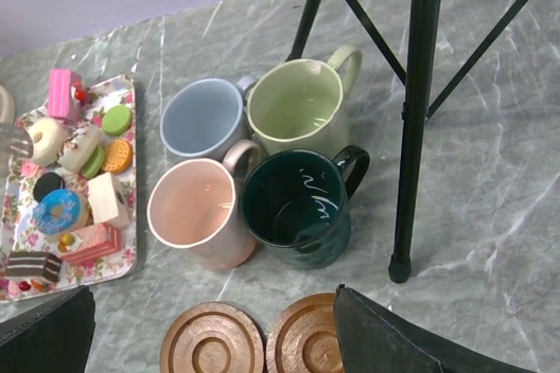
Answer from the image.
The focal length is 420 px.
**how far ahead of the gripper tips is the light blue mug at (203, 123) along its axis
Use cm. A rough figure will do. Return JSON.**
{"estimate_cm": 28}

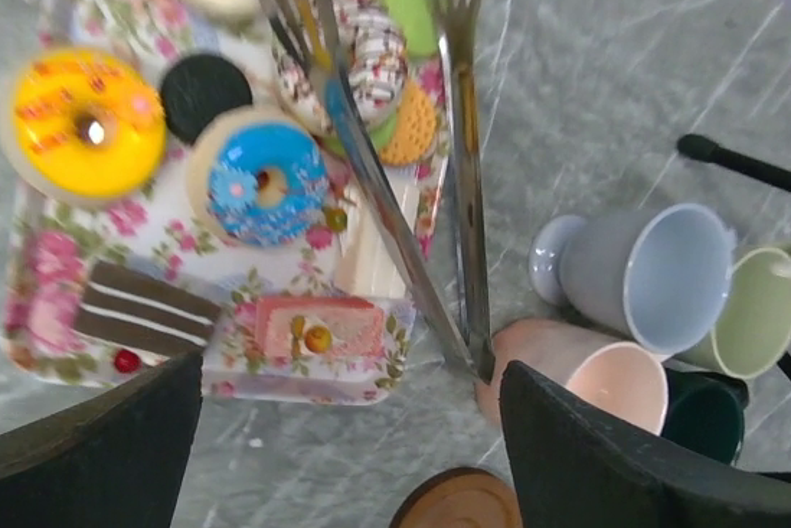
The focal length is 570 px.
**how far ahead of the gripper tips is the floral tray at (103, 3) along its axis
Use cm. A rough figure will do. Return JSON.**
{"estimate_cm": 19}

